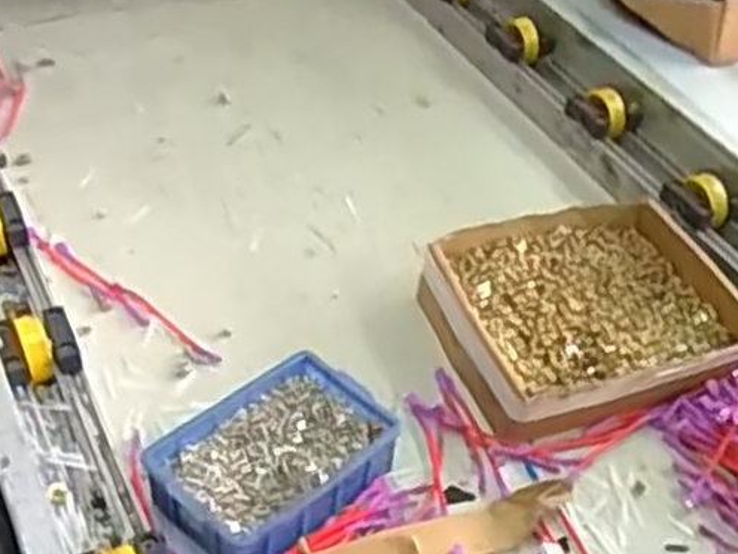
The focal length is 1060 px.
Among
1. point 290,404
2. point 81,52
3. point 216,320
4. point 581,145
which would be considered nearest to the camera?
point 290,404

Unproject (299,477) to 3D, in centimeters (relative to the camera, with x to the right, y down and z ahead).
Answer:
(-4.5, 12.9, 67.9)

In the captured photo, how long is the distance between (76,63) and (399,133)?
0.35m

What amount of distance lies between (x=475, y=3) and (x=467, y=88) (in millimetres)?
139

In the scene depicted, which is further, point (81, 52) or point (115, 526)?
point (81, 52)

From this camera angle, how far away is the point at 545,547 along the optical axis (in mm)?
673

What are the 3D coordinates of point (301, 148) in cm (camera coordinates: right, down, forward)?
(-6.4, -12.2, 101.7)

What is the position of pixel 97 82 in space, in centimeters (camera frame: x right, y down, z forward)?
(-27.2, -19.4, 107.9)

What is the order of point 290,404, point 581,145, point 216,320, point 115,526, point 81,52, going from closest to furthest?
1. point 115,526
2. point 290,404
3. point 216,320
4. point 581,145
5. point 81,52

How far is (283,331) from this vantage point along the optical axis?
0.83 m

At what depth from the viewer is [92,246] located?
0.90m

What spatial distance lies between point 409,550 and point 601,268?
0.32 meters

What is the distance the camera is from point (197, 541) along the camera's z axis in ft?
2.18

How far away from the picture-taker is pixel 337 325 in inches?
33.27

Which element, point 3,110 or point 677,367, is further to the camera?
point 3,110

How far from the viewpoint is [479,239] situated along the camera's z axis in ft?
2.83

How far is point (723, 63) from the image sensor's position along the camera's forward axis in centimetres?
101.1

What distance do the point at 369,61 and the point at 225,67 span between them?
0.491 ft

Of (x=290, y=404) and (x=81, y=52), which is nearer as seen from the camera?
(x=290, y=404)

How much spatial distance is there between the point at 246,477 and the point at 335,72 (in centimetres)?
55.4

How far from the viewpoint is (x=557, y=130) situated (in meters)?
1.01

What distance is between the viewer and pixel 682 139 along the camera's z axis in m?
0.97

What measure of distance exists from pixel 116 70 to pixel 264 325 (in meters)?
0.40
